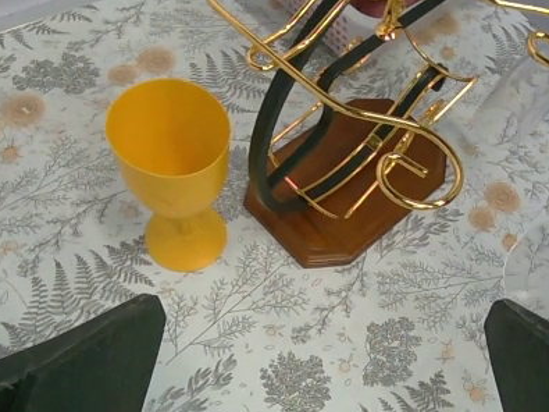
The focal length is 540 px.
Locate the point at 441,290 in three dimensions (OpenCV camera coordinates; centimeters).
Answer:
(16.2, 8.2, 50.8)

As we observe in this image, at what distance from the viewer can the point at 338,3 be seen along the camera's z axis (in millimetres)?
301

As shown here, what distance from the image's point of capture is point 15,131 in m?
0.56

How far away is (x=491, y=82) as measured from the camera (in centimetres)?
65.3

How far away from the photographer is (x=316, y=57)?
2.120 feet

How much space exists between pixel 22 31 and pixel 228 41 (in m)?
0.22

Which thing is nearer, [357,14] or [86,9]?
[357,14]

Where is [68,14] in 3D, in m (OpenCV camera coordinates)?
(-0.231, -0.215, 0.649)

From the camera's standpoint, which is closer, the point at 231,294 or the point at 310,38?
the point at 310,38

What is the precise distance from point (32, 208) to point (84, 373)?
0.46m

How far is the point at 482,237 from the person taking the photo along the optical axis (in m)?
0.54

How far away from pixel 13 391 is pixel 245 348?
1.297 ft

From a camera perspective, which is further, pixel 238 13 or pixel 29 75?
pixel 238 13

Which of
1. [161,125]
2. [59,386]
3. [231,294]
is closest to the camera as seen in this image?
[59,386]

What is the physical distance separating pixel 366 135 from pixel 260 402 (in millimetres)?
291

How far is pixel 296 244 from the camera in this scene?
0.51 metres

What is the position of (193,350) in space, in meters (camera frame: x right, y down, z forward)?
(-0.069, 0.124, 0.465)

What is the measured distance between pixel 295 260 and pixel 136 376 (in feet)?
1.26

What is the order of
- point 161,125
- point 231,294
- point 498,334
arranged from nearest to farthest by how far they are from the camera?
point 498,334, point 161,125, point 231,294

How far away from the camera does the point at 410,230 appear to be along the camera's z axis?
53.9 cm

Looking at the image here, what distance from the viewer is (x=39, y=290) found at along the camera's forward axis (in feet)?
1.59

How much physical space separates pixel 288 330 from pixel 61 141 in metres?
0.29

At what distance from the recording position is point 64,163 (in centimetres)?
55.0
